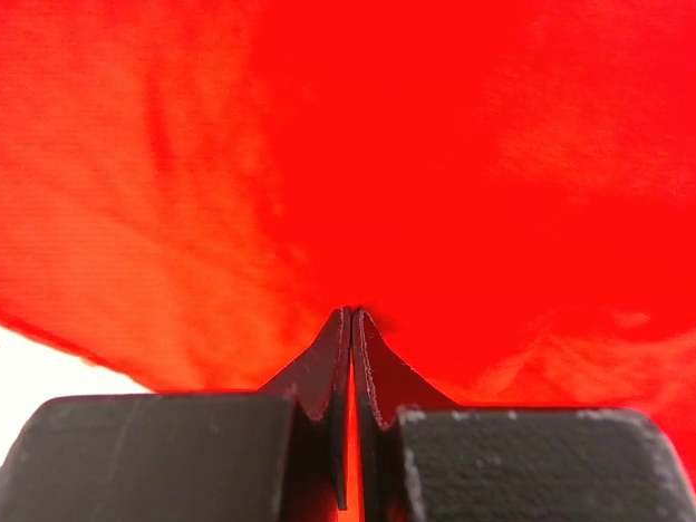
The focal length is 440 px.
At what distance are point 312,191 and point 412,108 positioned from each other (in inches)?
1.91

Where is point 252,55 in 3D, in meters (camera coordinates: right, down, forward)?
(-0.032, -0.070, 0.149)

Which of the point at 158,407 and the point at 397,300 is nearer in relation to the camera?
the point at 158,407

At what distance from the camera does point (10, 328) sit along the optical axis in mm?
251

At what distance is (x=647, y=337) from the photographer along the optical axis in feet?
0.574

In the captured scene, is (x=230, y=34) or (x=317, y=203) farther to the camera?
(x=317, y=203)

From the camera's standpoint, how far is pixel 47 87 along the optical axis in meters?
0.171

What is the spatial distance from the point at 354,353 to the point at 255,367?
13.7 cm

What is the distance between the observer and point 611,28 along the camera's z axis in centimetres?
12.5

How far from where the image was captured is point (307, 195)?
0.172 m

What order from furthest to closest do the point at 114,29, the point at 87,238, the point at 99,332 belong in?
1. the point at 99,332
2. the point at 87,238
3. the point at 114,29

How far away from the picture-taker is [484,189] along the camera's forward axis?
0.157 m

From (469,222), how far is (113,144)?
0.144 meters

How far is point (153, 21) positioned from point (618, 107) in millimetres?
155

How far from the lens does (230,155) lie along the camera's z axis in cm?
17.0

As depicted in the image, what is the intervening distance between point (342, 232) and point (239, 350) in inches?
3.58

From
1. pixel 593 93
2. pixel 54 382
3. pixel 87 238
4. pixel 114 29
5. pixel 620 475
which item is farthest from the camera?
pixel 54 382

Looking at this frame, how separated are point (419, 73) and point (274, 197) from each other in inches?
2.82

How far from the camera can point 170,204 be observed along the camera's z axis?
0.187 meters

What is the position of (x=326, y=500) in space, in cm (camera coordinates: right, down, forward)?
(-0.3, 3.7, 6.7)

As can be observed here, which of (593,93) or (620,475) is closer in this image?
(620,475)

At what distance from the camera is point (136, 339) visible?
23.4 cm

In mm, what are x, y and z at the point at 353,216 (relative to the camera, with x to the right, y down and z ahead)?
(2, -17, 173)
